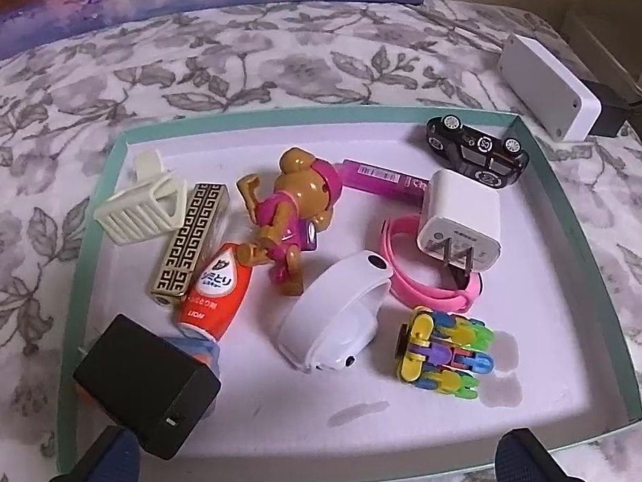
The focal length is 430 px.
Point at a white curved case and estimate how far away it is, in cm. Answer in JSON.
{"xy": [334, 313], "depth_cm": 18.2}
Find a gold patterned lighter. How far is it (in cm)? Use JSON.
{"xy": [191, 247], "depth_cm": 23.1}
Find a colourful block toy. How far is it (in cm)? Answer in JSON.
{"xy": [443, 360], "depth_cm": 18.2}
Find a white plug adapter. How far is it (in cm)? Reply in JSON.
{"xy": [460, 222], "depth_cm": 19.6}
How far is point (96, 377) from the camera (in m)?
0.16
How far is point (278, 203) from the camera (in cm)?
21.3
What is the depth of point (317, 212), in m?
0.23
